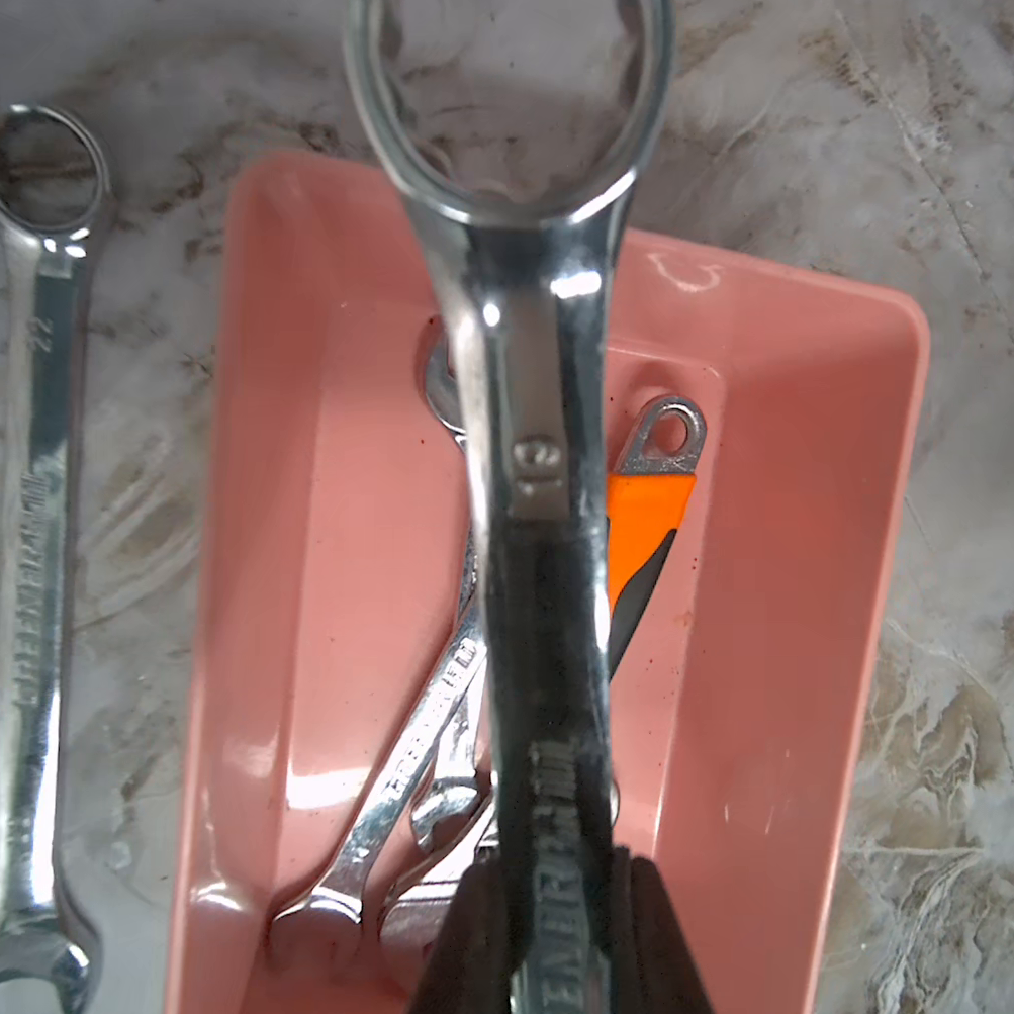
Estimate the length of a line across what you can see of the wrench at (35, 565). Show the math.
Actual span ≈ 23.6 cm
Opposite edges: (15, 977), (59, 110)
Span in the image = sqrt((59 - 15)^2 + (977 - 110)^2) = 868 px
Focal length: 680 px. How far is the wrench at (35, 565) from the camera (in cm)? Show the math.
Depth = focal length * actual span / span in the image = 680 * 23.6 / 868 = 18.5 cm
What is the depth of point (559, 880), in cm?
8.0
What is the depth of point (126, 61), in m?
0.19
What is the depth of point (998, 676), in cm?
28.7
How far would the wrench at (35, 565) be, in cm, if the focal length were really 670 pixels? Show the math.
Depth = focal length * actual span / span in the image = 670 * 23.6 / 868 = 18.2 cm
